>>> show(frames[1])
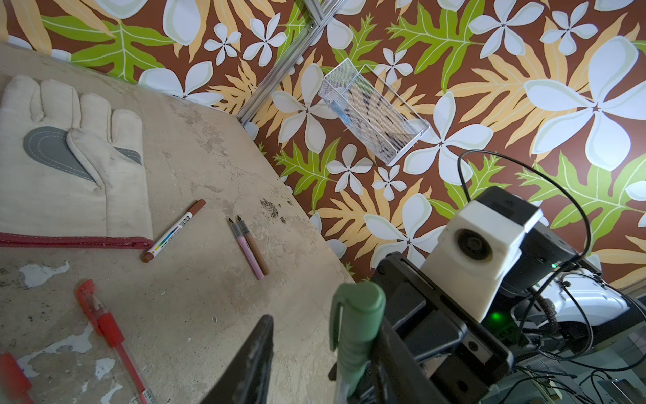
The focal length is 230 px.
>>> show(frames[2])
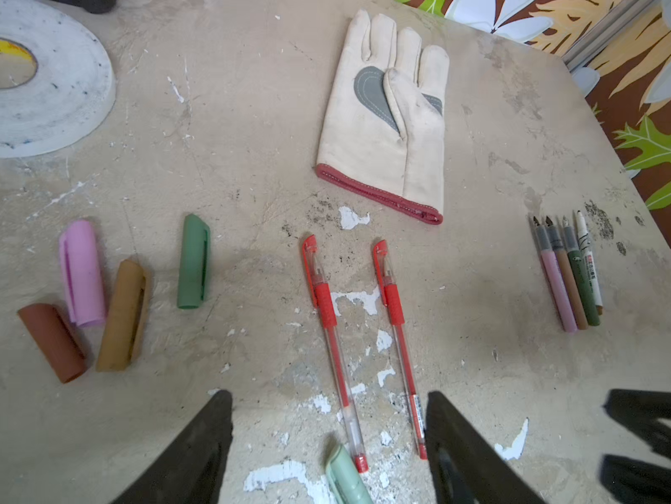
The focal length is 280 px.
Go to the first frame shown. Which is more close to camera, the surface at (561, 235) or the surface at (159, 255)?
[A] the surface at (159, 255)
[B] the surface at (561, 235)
A
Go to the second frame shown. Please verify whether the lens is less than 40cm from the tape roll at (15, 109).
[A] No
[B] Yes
B
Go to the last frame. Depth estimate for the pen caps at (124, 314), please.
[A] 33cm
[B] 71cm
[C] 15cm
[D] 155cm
C
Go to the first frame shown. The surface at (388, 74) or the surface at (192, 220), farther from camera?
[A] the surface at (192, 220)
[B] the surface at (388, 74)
B
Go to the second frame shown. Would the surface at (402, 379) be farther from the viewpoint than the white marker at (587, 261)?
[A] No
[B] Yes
A
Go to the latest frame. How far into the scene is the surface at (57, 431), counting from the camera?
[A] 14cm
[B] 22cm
A
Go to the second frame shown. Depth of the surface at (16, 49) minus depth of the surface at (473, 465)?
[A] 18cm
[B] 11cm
B
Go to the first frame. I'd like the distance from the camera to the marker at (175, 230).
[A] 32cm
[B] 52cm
A
